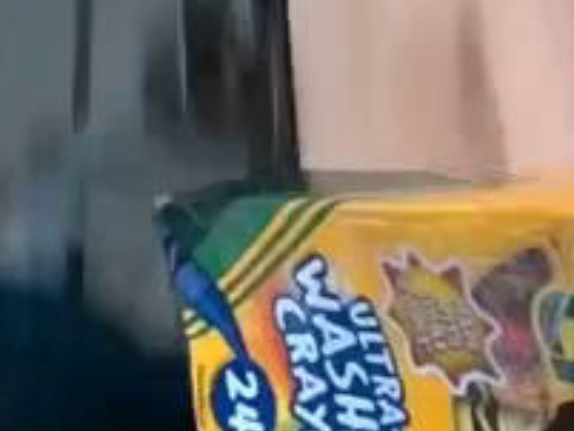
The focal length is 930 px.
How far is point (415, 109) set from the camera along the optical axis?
32.1 centimetres

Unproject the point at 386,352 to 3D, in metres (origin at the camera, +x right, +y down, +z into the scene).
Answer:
(0.013, 0.018, 0.121)

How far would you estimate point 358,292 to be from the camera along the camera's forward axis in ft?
0.405

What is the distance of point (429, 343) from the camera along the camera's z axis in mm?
116

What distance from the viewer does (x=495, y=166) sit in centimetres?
28.9

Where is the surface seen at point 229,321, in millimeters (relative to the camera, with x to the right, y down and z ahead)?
(-8, 16, 142)

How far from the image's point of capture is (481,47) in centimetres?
30.6

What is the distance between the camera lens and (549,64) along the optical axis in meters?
0.283

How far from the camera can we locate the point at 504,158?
28.7cm

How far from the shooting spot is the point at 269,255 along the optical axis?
0.134 metres

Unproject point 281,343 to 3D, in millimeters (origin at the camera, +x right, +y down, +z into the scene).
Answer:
(0, 18, 135)

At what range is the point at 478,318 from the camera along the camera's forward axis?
0.363ft
